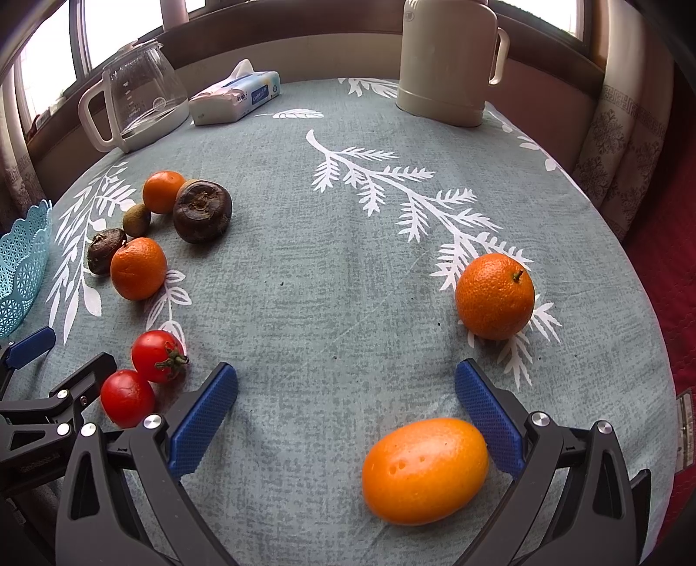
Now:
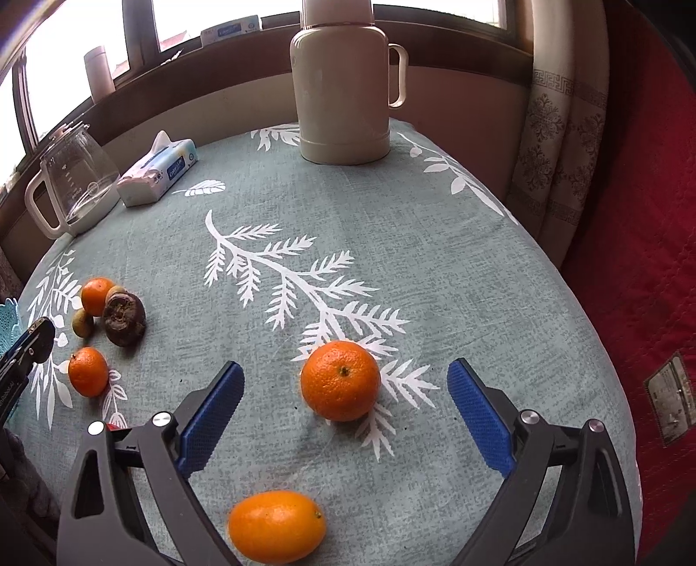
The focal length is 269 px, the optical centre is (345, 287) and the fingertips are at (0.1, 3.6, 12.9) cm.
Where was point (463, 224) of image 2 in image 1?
[559, 197]
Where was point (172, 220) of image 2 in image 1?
[263, 133]
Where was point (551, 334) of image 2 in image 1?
[631, 304]
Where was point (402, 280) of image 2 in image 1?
[520, 226]
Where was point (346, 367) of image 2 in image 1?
[517, 274]
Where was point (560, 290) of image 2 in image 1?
[635, 272]
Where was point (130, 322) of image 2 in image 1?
[215, 213]
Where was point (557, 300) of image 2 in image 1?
[634, 279]
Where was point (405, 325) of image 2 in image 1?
[530, 263]
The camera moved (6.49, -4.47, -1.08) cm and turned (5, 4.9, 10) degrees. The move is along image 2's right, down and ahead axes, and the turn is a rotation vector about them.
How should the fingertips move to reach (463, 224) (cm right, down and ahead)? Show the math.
In image 1: (559, 197)
Lens distortion: too large to triangulate
Depth by eye ~ 21.7 cm
Right of the camera ~ 10.4 cm
Down from the camera ~ -5.5 cm
Offset = (right, down, depth) - fingertips = (10.4, -5.5, 21.7) - (0.1, 3.6, 12.9) = (10.3, -9.1, 8.8) cm
Between the fingers? no
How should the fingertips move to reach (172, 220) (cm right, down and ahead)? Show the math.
In image 1: (263, 133)
Lens distortion: too large to triangulate
Depth by eye ~ 25.7 cm
Right of the camera ~ -20.0 cm
Down from the camera ~ -7.8 cm
Offset = (right, down, depth) - fingertips = (-20.0, -7.8, 25.7) - (0.1, 3.6, 12.9) = (-20.1, -11.4, 12.8) cm
Between the fingers? no
